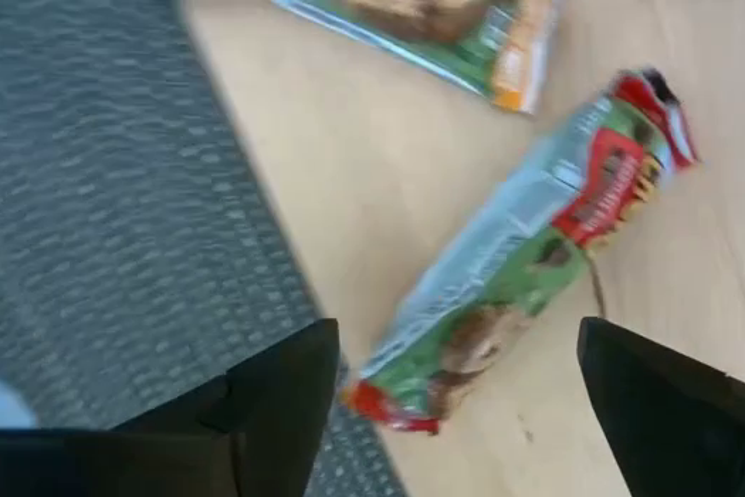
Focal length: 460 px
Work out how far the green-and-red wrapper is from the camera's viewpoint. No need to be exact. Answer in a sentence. The green-and-red wrapper sits about 5 inches away.
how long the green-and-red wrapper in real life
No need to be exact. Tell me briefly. 5 inches end to end.
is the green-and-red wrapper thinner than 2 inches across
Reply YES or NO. YES
